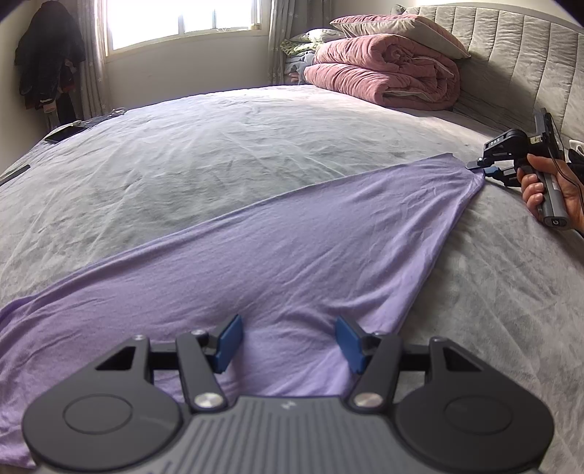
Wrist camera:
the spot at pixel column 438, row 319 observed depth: 16.2 centimetres.
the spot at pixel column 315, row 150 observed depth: 40.4 centimetres.
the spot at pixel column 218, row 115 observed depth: 65.9 centimetres.
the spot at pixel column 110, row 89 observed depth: 163.4 centimetres.
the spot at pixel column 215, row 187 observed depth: 30.8 centimetres.
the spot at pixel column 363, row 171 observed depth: 34.8 centimetres.
